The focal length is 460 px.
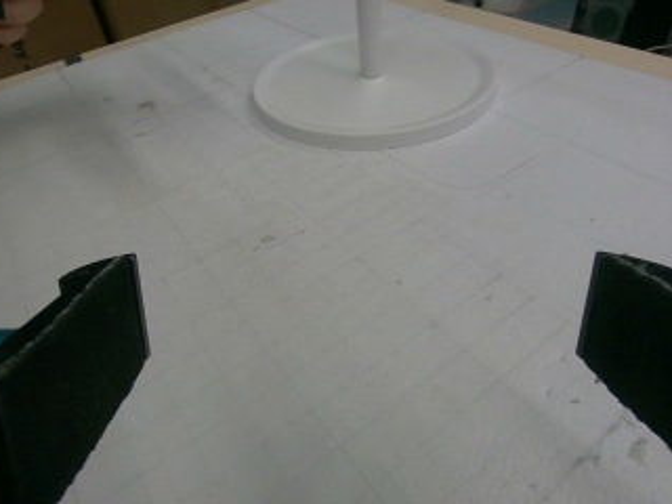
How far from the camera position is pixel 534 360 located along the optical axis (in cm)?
20.3

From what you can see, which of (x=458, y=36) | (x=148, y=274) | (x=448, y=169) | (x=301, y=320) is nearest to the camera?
(x=301, y=320)

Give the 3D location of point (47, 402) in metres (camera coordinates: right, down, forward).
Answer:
(-0.041, 0.021, 0.062)

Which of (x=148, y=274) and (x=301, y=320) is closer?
(x=301, y=320)

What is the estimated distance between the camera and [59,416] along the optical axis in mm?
65

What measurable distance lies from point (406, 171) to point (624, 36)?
1549 mm

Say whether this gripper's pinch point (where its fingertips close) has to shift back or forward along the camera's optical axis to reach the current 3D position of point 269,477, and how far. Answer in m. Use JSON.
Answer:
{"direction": "forward", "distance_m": 0.062}

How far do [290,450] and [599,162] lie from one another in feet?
0.851

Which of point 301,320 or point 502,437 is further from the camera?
point 301,320

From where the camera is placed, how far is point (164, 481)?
0.176 meters

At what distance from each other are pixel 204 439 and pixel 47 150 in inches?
12.37

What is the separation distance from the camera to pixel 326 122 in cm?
34.6

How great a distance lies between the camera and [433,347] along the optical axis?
8.31 inches

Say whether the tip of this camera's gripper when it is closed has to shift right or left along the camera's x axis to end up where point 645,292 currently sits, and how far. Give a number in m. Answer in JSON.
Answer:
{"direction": "right", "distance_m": 0.048}

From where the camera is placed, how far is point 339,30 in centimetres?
50.6

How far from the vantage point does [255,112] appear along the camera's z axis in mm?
389

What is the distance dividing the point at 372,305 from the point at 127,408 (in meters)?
0.124

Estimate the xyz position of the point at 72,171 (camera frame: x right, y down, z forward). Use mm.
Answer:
(-207, -64, 347)

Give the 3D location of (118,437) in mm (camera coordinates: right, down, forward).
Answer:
(-93, 79, 190)

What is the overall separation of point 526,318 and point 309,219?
133 millimetres

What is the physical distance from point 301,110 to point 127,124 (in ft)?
0.524

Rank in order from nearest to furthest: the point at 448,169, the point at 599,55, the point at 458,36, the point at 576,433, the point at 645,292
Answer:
the point at 645,292
the point at 576,433
the point at 448,169
the point at 599,55
the point at 458,36

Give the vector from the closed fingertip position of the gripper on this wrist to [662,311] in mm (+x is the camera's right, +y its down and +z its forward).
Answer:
(49, 3, -38)

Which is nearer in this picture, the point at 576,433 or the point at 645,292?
the point at 645,292

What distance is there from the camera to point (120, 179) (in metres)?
0.333

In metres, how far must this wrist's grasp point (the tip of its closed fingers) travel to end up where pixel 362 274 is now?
0.134

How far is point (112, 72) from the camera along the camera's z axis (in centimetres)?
48.2
